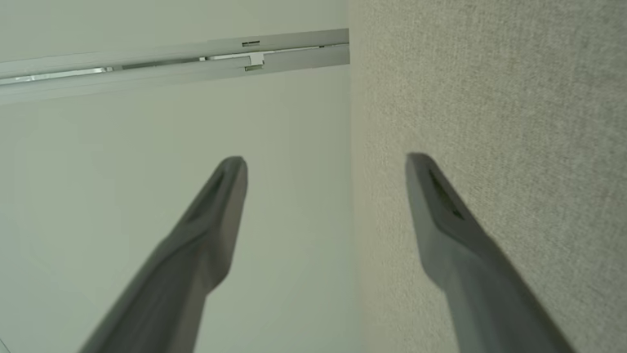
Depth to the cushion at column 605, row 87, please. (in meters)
0.111
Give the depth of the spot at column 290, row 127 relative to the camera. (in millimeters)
713
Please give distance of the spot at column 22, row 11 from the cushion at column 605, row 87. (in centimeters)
65.3
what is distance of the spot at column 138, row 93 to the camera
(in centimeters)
62.5
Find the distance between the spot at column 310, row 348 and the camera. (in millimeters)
1016
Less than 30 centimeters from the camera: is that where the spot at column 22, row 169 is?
no
